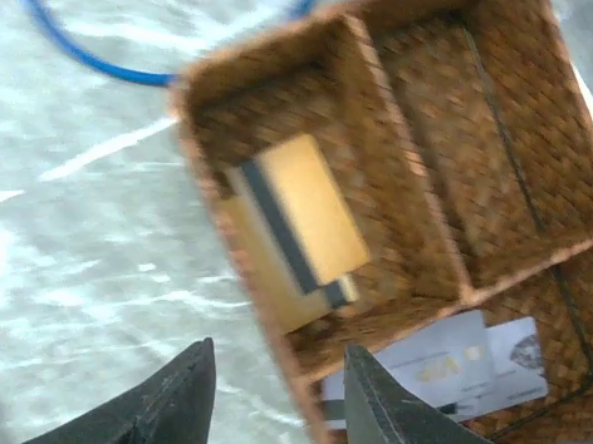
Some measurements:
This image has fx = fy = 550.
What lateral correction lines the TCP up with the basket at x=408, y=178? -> right 2.4 inches
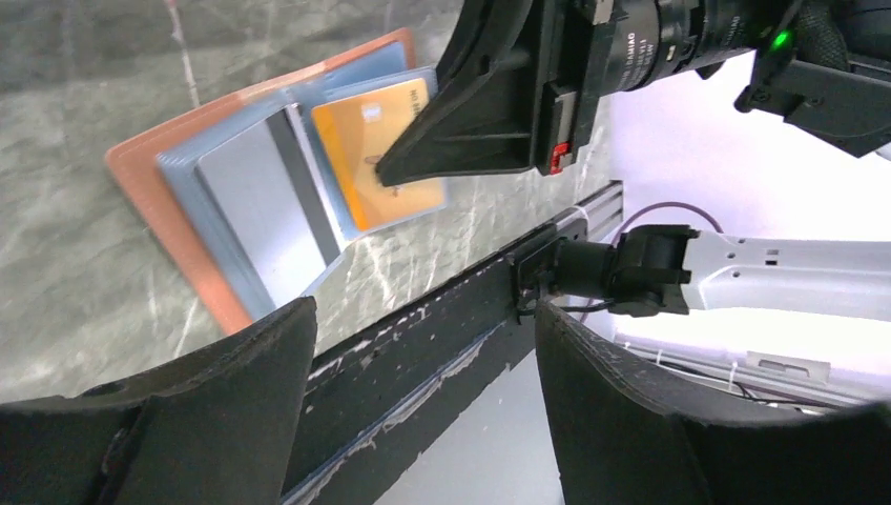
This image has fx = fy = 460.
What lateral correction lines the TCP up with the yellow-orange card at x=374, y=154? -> left 1.3 inches
